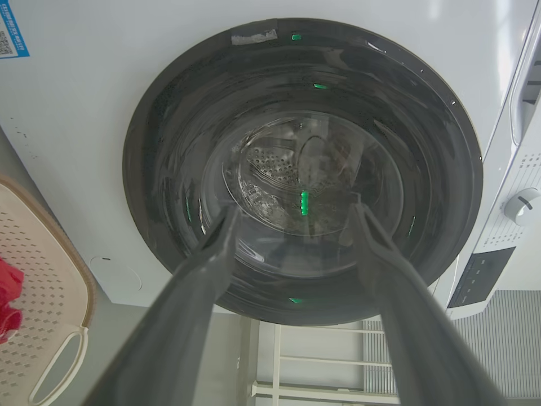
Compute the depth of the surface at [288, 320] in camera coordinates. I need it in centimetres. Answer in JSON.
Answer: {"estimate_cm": 51.9}
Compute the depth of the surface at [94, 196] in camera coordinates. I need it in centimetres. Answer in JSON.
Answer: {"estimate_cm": 49.9}
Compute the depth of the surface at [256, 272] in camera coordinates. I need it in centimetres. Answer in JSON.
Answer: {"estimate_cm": 50.9}
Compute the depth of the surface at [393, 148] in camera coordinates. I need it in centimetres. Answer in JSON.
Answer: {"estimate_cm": 33.7}
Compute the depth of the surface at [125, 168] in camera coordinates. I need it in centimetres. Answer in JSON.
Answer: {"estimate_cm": 40.5}
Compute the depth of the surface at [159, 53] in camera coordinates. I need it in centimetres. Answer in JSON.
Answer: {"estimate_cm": 33.7}
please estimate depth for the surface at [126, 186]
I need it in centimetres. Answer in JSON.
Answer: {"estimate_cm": 42.3}
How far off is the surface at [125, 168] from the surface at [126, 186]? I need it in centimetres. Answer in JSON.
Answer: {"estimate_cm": 3.1}
